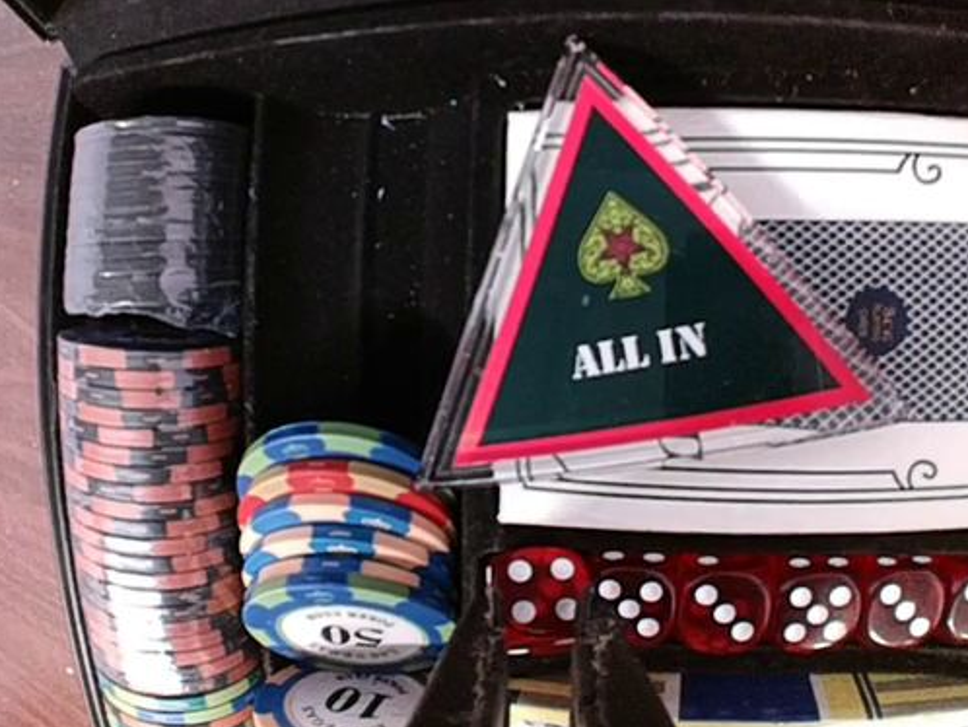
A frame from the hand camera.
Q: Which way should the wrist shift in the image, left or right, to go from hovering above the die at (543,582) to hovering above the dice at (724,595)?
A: right
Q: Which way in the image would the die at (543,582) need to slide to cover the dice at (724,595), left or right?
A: right
